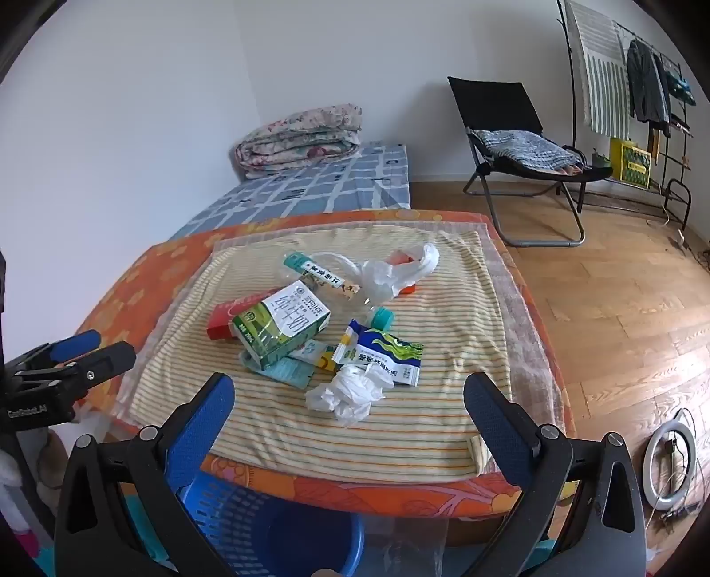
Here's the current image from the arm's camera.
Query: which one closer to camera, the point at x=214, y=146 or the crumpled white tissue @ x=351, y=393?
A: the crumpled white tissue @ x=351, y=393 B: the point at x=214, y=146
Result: A
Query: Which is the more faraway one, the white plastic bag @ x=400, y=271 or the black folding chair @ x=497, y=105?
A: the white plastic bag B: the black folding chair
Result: B
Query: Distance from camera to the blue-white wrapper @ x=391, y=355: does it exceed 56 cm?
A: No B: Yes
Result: A
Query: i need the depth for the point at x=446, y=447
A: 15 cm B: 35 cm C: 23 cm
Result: C
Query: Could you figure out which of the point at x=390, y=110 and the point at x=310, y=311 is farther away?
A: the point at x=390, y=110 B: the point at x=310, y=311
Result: A
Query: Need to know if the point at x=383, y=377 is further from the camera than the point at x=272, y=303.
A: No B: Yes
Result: A
